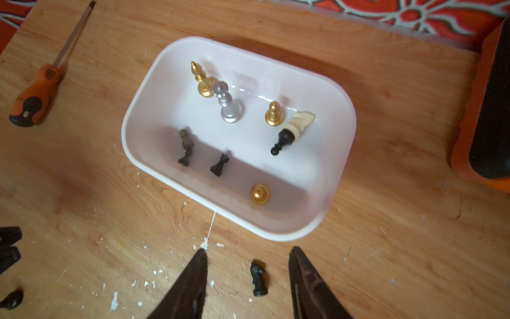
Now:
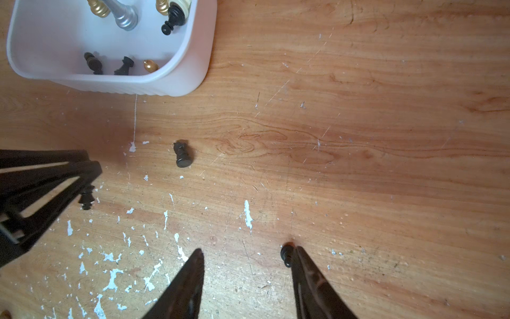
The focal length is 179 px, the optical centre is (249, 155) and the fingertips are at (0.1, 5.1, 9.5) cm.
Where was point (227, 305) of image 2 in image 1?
out of view
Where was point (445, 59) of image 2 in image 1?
out of view
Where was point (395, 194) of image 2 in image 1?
out of view
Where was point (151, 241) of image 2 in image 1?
out of view
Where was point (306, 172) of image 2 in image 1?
out of view
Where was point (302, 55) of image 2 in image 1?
[402, 229]
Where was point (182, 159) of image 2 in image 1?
[260, 290]
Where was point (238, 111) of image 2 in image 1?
[325, 257]
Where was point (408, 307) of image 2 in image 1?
out of view
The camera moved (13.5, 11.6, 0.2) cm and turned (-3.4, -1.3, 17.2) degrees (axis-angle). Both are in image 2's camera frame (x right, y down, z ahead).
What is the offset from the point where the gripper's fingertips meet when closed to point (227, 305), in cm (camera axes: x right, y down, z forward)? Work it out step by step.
Same point in image 1: out of view, so can't triangulate
Depth ~ 19.4 cm
Right of the camera ~ -2.4 cm
Down from the camera ~ 15.1 cm
From the fingertips = (right, down, depth) - fingertips = (-2.4, 15.1, 19.4) - (0.1, 5.1, 9.5) = (-2.5, 10.0, 9.9) cm
Would the fingertips close on that exact spot? no
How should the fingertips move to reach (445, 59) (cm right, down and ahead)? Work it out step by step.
Same point in image 1: out of view, so can't triangulate
Depth ~ 17.4 cm
Right of the camera ~ 19.2 cm
Down from the camera ~ -8.7 cm
From the fingertips = (right, down, depth) - fingertips = (19.2, -8.7, 17.4) - (0.1, 5.1, 9.5) = (19.1, -13.8, 7.9) cm
Would the fingertips close on that exact spot? no
